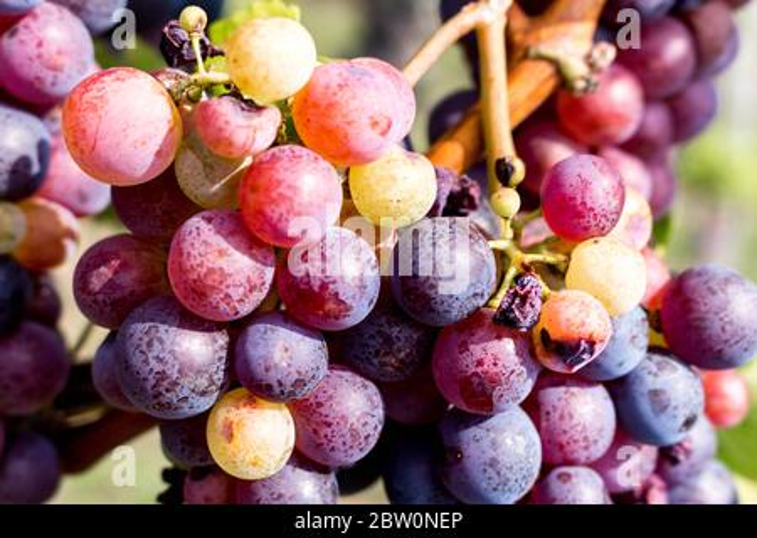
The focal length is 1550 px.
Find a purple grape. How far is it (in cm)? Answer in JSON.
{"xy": [170, 360], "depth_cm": 19.9}
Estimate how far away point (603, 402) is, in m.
0.223
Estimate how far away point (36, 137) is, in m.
0.238
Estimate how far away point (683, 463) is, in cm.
24.2
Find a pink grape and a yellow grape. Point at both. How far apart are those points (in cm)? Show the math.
Pink grape: at (354, 111), depth: about 19.3 cm
Yellow grape: at (249, 436), depth: about 20.4 cm
Difference across the image: about 4.4 cm
Depth difference = 20.4 - 19.3 = 1.1 cm
Total distance = sqrt(difference across the image^2 + depth difference^2) = sqrt(4.4^2 + 1.1^2) = 4.5 cm
